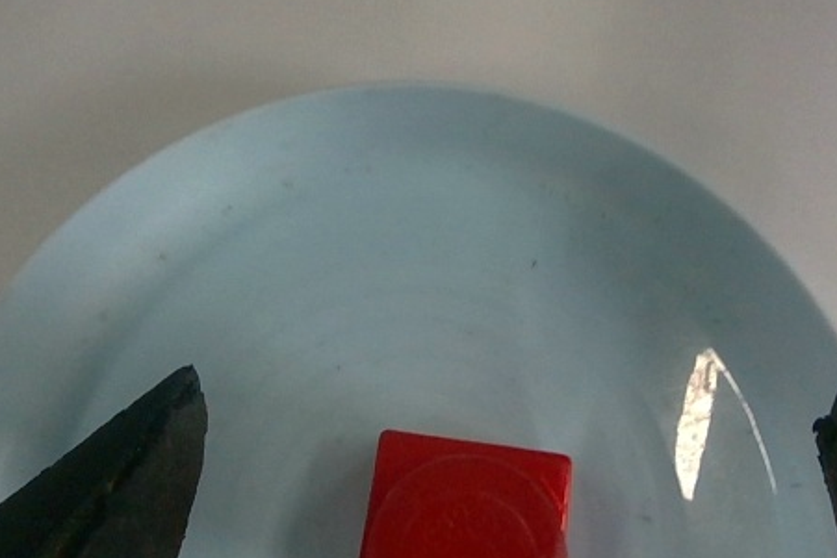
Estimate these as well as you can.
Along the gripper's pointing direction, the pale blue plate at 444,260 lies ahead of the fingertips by 6.5 centimetres.
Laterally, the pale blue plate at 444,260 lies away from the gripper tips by 1.0 centimetres left.
